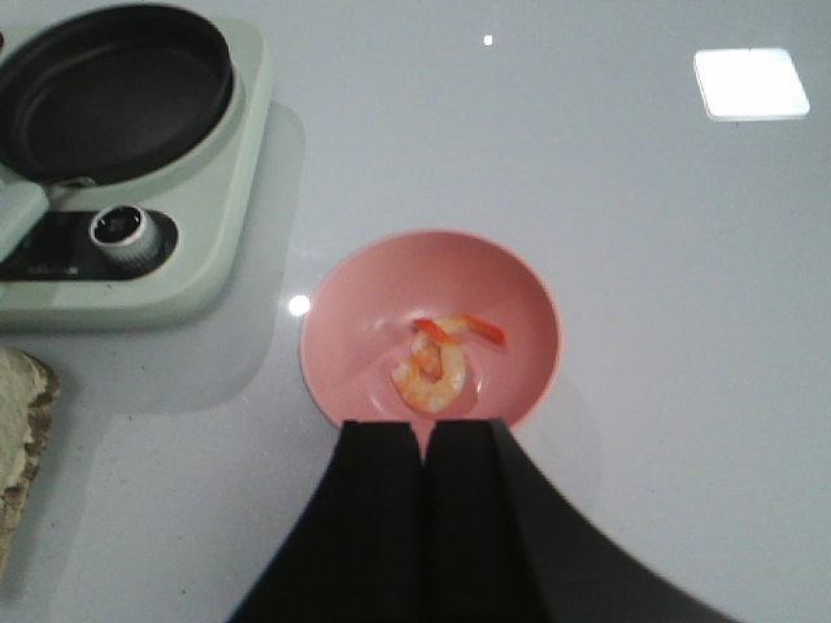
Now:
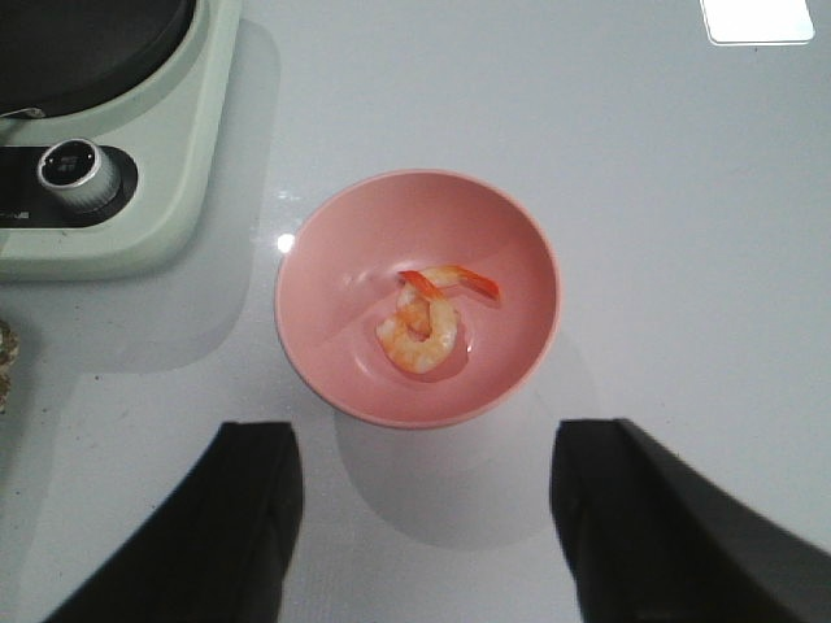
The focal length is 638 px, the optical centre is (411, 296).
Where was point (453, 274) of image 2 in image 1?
[463, 322]
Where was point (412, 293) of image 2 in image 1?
[424, 340]
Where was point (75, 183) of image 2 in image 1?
[123, 242]
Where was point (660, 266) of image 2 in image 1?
[654, 317]
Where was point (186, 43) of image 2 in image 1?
[223, 122]
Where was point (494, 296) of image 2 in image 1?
[500, 342]
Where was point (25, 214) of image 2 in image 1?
[74, 270]
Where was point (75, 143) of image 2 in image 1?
[125, 207]
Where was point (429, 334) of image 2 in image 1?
[440, 376]
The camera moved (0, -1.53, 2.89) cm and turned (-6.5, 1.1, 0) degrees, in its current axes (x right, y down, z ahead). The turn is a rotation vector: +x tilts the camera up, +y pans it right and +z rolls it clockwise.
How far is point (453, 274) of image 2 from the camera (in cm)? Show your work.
Match in image 1: (463, 322)
Lens distortion: small
Corrected for the turn = (463, 322) rotated by (6.5, -1.1, 0) degrees = (451, 250)
Disparity in y = 250 - 274 = -24 px
Pixels from centre = 250 - 296 = -46 px
Depth = (focal length * move down - pixels from centre * move ahead) / disparity = (638 * (-1.53) - (-46) * 2.89) / (-24) = (-976.14 - (-132.94)) / (-24) = -843.2 / (-24) = 35.1 cm
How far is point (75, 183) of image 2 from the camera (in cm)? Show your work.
Match in image 1: (123, 242)
Lens distortion: small
Corrected for the turn = (123, 242) rotated by (6.5, -1.1, 0) degrees = (103, 167)
Disparity in x = 103 - 75 = 28 px
Pixels from centre = 103 - 411 = -308 px
Depth = (focal length * move right - pixels from centre * move ahead) / disparity = (638 * 0 - (-308) * 2.89) / 28 = (0 - (-890.12)) / 28 = 890.12 / 28 = 31.8 cm
